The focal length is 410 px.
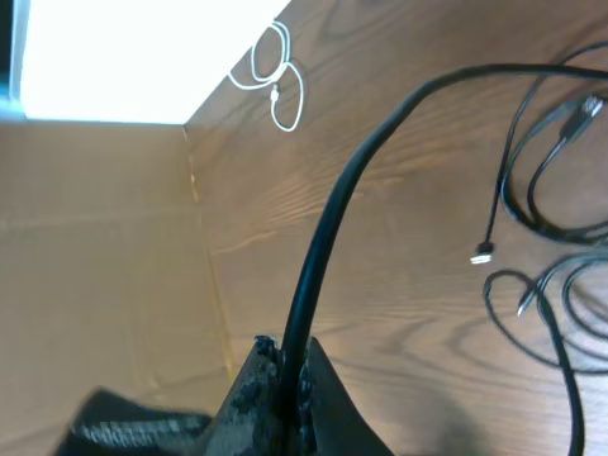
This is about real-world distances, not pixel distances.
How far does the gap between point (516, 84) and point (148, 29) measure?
0.565 meters

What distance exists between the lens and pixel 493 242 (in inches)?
18.17

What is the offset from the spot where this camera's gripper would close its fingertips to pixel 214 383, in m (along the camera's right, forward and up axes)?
(-0.198, 0.833, -0.320)

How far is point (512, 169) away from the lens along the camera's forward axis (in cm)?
43.7

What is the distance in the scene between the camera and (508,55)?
428 millimetres

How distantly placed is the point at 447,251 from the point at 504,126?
15.4 centimetres

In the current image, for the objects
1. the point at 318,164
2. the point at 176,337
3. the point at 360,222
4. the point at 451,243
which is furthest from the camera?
the point at 176,337

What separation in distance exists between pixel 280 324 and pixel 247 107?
1.399ft

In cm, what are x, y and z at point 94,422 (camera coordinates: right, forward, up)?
(-8.8, 16.7, -8.2)

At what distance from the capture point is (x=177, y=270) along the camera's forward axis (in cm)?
93.2

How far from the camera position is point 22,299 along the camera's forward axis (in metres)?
0.734

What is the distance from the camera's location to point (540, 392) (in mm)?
442

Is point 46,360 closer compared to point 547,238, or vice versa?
point 547,238

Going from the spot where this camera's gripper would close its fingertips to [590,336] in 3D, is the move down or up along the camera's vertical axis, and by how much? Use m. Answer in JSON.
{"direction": "down", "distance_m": 0.067}

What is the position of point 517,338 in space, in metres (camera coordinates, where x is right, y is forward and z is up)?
(0.228, 0.453, -0.119)

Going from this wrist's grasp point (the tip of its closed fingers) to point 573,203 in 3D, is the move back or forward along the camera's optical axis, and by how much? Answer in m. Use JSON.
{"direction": "forward", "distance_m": 0.305}

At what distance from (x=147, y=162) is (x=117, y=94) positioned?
0.170 m

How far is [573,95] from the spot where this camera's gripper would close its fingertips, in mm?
418

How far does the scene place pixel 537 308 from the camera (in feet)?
1.425

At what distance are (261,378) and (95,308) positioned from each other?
85.2cm

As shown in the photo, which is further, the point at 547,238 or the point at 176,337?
the point at 176,337

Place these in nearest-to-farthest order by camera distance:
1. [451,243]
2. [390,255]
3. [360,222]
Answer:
[451,243] < [390,255] < [360,222]

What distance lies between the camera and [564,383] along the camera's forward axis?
42.3 cm

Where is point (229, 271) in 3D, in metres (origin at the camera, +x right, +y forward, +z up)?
(-0.168, 0.920, -0.098)

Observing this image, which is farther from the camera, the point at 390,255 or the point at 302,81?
the point at 302,81

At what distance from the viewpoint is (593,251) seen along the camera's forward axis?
1.284ft

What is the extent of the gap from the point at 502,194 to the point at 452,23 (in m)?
0.200
